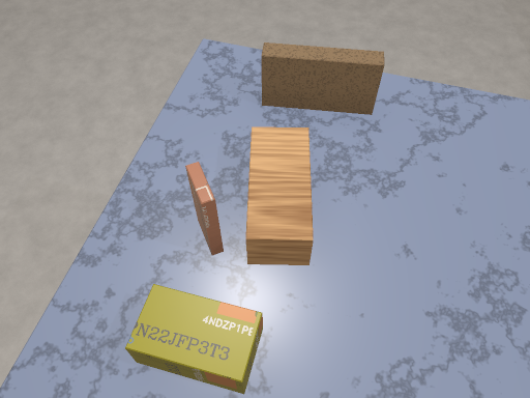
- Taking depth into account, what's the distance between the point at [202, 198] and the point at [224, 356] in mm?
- 117 millimetres
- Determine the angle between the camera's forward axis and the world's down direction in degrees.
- 34°
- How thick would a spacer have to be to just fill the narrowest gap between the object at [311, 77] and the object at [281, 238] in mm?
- 70 millimetres
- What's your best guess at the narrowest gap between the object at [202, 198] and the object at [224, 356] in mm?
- 53 millimetres
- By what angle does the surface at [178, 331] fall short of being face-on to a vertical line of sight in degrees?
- 0°
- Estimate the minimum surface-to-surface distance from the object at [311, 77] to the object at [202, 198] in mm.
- 157 millimetres
